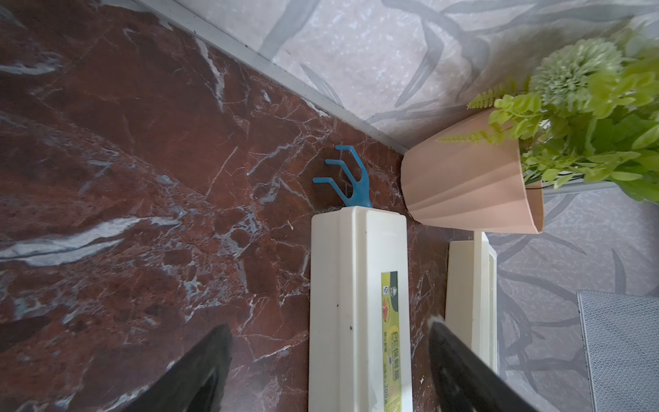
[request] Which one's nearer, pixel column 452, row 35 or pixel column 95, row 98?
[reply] pixel column 95, row 98
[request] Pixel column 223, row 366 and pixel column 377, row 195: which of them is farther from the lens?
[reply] pixel column 377, row 195
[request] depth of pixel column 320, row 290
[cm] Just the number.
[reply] 26.5
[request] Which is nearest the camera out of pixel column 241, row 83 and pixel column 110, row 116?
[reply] pixel column 110, row 116
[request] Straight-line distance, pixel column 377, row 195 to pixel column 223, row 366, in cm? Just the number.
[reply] 33.2
